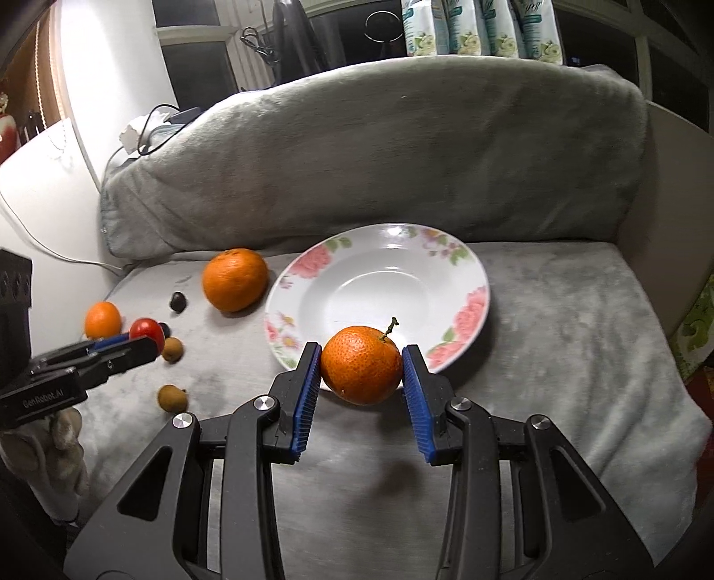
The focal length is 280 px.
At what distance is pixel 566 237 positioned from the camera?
0.776ft

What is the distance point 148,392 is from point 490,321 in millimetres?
337

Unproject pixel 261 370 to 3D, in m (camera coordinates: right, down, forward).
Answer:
(-0.081, 0.075, 0.211)

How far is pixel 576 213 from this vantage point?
8.42 inches

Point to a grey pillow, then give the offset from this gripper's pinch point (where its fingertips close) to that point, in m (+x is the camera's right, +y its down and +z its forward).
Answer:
(379, 156), offset (0.018, -0.151, 0.105)

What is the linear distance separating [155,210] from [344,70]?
0.350 metres

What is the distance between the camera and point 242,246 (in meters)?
0.353

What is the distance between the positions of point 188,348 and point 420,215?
0.930 ft

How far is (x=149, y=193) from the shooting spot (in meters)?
0.316

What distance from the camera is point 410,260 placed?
255 mm

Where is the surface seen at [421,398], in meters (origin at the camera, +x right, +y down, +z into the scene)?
(0.021, 0.039, 0.084)

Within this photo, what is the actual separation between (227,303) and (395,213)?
194 mm

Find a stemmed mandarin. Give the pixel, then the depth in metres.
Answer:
(361, 370), 0.103 metres

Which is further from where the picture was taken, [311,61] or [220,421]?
[311,61]

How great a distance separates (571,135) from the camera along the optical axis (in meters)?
0.169

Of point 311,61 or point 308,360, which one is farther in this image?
point 311,61

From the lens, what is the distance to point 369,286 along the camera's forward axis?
0.835 feet

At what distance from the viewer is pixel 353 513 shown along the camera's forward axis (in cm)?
11.6

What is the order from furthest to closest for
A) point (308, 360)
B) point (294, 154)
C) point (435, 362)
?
1. point (294, 154)
2. point (435, 362)
3. point (308, 360)
